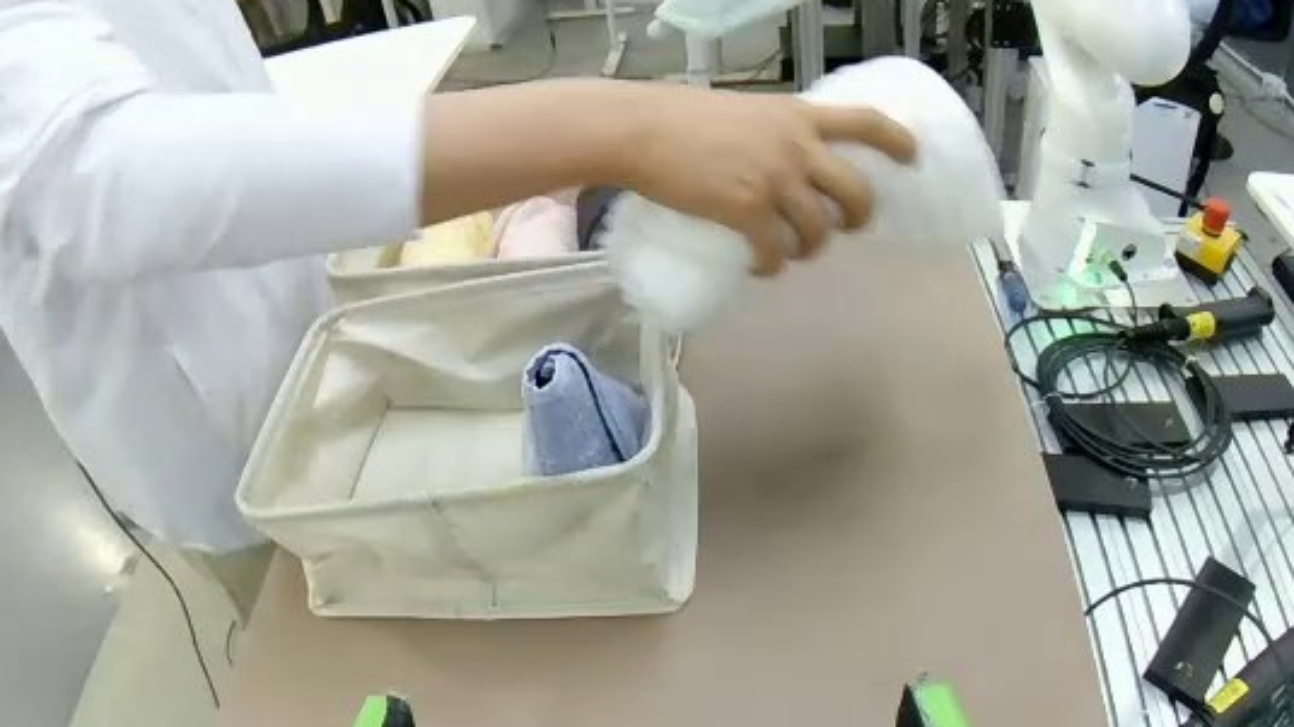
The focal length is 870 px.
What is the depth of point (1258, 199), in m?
0.981
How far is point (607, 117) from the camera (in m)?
0.410
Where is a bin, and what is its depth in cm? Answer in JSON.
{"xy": [471, 542], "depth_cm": 52.5}
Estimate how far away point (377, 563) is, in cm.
55.7
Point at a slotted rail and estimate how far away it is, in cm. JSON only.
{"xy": [1193, 520], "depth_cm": 73.2}
